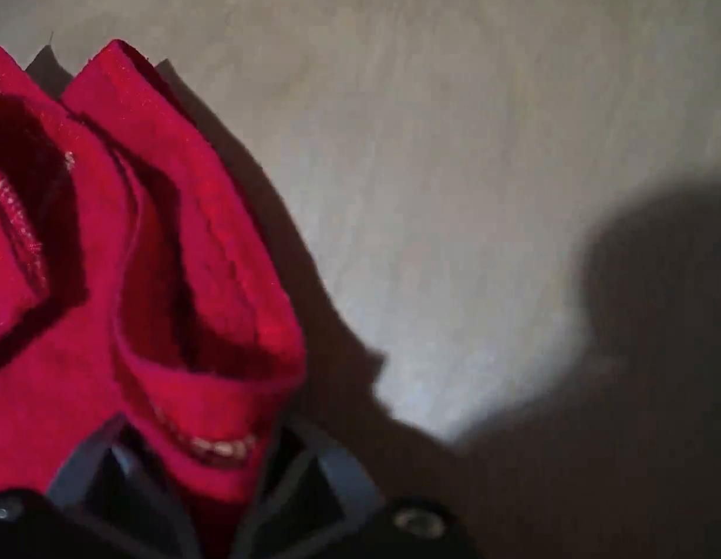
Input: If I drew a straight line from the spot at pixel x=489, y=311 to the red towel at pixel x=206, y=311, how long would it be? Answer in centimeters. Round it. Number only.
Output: 5
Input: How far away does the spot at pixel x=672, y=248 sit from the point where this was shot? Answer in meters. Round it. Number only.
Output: 0.10
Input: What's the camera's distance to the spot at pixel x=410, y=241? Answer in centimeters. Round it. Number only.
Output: 12
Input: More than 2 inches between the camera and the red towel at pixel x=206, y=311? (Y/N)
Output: Y
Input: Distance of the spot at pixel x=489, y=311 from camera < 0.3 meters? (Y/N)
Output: Y
